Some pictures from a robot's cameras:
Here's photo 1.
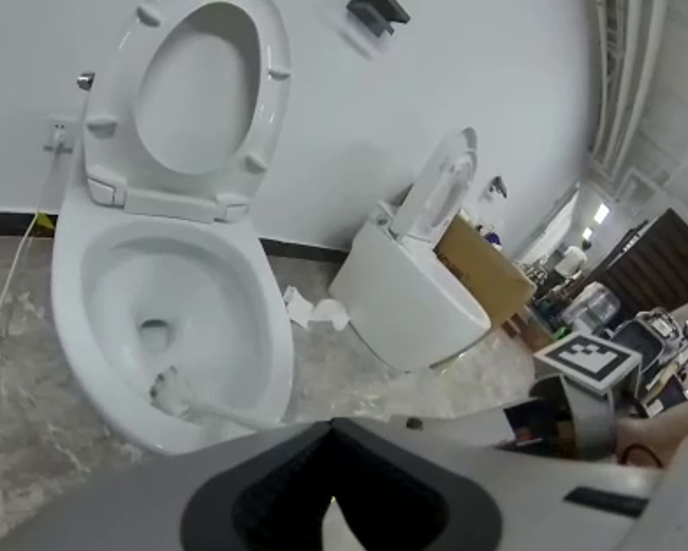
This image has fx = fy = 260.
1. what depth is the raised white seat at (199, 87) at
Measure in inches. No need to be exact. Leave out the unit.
15
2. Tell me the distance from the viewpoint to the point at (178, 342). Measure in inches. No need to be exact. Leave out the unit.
19
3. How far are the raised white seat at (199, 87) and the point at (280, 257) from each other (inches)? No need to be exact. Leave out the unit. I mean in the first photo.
36
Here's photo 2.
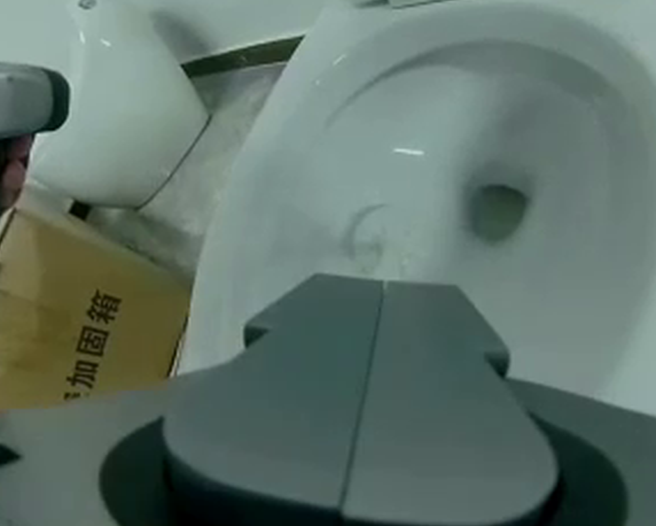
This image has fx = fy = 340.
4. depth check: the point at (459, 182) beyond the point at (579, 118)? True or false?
true
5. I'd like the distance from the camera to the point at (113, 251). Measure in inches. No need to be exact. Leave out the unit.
27
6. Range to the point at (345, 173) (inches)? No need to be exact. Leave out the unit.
14
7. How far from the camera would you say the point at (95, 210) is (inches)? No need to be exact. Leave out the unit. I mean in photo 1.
13
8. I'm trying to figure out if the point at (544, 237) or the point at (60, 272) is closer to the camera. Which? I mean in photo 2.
point at (544, 237)
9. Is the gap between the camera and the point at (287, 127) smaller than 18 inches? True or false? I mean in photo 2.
true
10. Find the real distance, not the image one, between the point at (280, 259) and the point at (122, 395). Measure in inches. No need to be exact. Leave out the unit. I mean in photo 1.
43
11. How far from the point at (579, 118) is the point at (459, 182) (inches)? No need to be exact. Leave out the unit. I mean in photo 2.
7
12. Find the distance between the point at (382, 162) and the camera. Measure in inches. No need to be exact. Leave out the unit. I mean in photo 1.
47
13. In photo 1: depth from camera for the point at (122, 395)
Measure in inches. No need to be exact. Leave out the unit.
8
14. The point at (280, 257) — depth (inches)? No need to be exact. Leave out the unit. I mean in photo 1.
50
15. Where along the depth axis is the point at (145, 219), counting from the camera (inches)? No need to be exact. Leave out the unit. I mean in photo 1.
15
